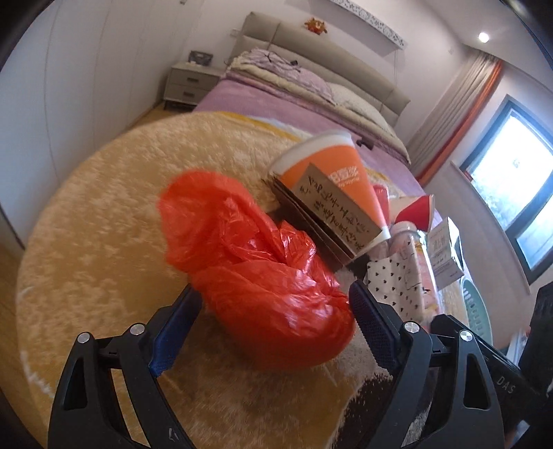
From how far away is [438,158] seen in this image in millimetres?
1716

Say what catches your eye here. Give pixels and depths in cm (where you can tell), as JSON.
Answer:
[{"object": "orange paper cup", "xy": [335, 176]}, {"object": "crumpled red plastic bag", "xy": [263, 273], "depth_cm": 9.0}]

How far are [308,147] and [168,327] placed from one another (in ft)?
0.592

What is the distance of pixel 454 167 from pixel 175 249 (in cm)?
254.3

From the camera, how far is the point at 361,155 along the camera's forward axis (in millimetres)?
1078

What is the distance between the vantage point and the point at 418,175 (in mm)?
1955

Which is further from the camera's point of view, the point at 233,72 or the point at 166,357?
the point at 233,72

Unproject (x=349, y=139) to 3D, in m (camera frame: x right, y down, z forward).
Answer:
(0.074, -0.091, 0.193)

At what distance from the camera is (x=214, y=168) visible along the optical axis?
0.187m

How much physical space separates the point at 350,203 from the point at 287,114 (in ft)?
3.294

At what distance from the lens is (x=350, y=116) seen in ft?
4.373

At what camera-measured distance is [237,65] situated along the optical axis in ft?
3.361

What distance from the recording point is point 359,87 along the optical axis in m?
1.598

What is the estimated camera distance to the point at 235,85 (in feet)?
3.303

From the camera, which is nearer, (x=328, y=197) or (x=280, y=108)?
(x=328, y=197)

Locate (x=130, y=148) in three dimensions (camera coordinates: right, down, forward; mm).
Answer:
(-142, -78, 157)

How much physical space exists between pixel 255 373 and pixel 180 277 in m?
0.076
